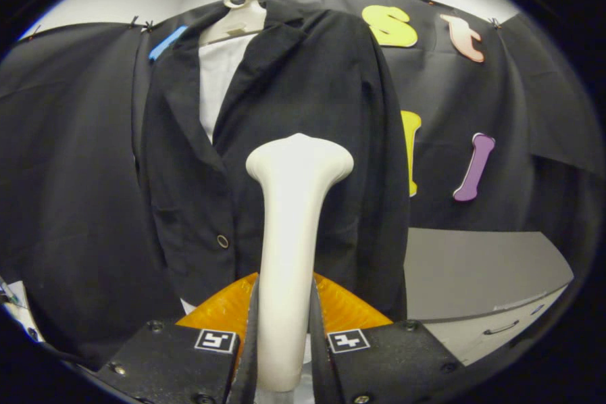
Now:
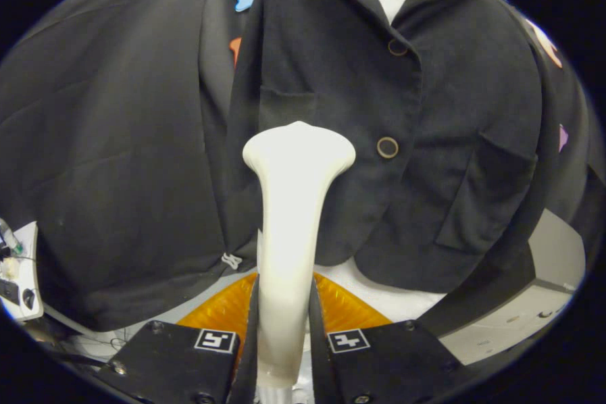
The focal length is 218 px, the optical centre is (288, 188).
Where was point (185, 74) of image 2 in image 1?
[123, 160]
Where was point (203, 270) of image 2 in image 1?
hidden
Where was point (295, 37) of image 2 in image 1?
[159, 165]
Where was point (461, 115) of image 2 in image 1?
[258, 209]
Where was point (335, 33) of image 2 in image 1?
[177, 161]
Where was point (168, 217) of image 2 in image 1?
[129, 286]
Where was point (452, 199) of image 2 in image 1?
hidden
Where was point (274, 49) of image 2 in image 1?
[151, 174]
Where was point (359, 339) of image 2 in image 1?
on the gripper
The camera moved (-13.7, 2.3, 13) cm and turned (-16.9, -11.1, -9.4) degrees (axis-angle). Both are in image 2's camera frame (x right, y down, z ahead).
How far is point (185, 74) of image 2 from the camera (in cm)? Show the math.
Same point in image 1: (123, 160)
Lens distortion: too large to triangulate
Depth by eye ~ 64.7 cm
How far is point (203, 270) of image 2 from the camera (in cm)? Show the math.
Same point in image 1: hidden, so can't triangulate
Depth by eye ~ 118.8 cm
